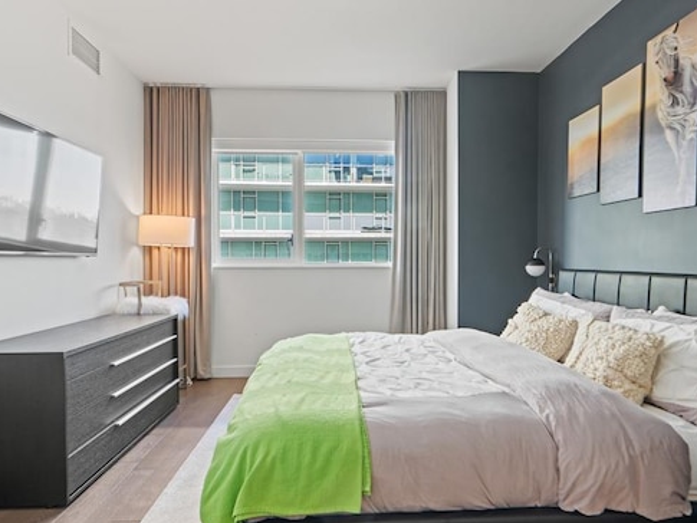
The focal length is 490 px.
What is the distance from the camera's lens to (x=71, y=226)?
3.24 metres

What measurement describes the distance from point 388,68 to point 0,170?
293 centimetres

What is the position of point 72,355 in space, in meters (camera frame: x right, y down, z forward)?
(-1.36, 0.46, 2.51)

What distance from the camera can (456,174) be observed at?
14.3 ft

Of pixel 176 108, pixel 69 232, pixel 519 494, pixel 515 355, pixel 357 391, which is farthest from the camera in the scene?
pixel 176 108

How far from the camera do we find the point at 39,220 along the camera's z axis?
114 inches

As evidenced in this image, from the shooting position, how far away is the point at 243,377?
492 centimetres

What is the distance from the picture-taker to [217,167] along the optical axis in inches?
196

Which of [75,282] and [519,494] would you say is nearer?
[519,494]

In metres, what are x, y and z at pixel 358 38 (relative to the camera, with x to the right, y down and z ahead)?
(0.08, -1.66, 3.60)

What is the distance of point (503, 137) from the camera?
4283 millimetres

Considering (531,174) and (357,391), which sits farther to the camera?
(531,174)

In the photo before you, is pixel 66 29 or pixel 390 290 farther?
pixel 390 290

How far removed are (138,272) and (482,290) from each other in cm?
315

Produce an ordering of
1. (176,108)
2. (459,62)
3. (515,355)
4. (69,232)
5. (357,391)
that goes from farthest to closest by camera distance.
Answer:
(176,108) > (459,62) > (69,232) > (515,355) > (357,391)

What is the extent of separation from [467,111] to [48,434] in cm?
377

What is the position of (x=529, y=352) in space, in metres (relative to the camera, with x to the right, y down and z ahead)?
(0.93, 0.47, 2.48)

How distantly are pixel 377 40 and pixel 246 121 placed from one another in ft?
5.65

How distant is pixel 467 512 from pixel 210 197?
394 centimetres

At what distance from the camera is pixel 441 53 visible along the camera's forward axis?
3861mm

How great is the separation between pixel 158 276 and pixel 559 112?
389 centimetres

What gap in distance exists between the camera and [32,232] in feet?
9.32

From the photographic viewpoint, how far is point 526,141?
4.30 m
